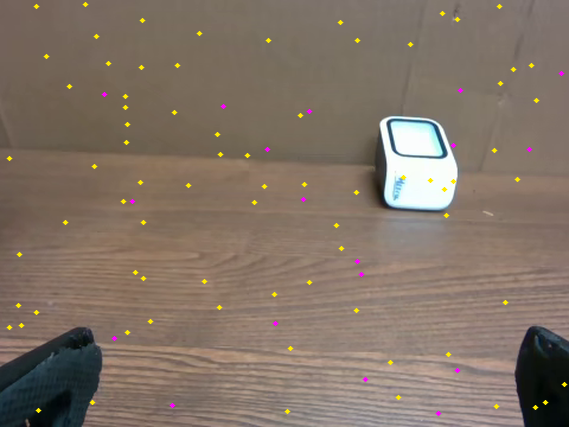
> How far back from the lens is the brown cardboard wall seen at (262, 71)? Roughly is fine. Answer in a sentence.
Along the camera's viewing axis, the brown cardboard wall seen at (262, 71) is 57 centimeters out.
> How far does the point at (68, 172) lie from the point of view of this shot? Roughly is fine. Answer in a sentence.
The point at (68, 172) has a depth from the camera of 55 centimeters.
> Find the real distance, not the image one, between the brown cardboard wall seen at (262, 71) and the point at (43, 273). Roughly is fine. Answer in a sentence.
Going straight from the brown cardboard wall seen at (262, 71) to the point at (43, 273) covers 39 centimeters.
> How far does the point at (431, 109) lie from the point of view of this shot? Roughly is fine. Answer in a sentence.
The point at (431, 109) is at a depth of 58 centimeters.
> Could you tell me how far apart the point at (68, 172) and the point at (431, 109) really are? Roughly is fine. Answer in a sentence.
The real-world distance between the point at (68, 172) and the point at (431, 109) is approximately 55 centimeters.
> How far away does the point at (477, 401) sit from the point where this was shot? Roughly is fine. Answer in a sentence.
The image puts the point at (477, 401) at a depth of 27 centimeters.
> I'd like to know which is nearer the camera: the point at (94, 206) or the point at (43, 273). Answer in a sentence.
Comparing the point at (94, 206) and the point at (43, 273), the smaller distance from the camera belongs to the point at (43, 273).
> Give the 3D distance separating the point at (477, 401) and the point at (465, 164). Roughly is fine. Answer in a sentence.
The point at (465, 164) lies at a distance from the point at (477, 401) of about 45 centimeters.
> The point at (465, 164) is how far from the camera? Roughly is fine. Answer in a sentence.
The range from the camera to the point at (465, 164) is 63 centimeters.
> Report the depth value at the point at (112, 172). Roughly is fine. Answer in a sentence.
The point at (112, 172) appears at a camera distance of 56 centimeters.
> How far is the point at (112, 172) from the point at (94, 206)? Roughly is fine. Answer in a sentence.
In the real scene, the point at (112, 172) and the point at (94, 206) are separated by 10 centimeters, point to point.
